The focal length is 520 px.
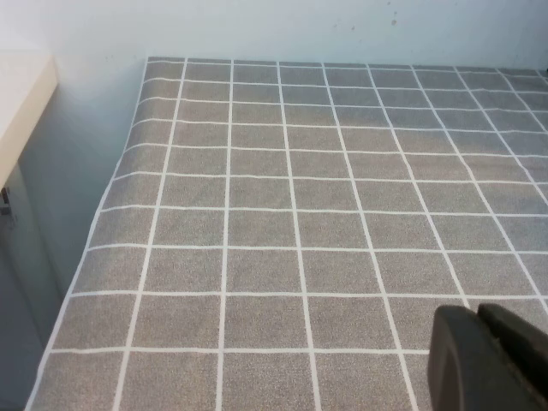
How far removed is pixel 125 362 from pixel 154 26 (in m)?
0.38

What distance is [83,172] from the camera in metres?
0.65

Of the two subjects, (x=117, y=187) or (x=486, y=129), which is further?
(x=486, y=129)

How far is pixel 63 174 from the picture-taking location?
2.127 ft

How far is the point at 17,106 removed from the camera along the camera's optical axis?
46.7 cm

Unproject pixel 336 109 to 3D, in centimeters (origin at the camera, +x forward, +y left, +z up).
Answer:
(49.9, -6.4, 10.0)

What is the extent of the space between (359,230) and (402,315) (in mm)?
76

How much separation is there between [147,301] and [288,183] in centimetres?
15.1

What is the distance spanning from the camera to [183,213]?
364 mm

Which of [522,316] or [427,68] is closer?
[522,316]

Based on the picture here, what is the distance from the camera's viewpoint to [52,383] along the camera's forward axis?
25.7cm

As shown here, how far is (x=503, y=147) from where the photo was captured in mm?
460

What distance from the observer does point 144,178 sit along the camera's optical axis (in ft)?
1.29

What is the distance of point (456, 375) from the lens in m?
0.09

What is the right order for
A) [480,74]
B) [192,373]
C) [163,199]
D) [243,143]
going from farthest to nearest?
[480,74] → [243,143] → [163,199] → [192,373]

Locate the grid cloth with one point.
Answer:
(258, 215)

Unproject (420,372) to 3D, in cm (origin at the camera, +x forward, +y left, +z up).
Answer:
(27.5, -7.9, -8.5)

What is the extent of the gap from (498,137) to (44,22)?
1.493 feet
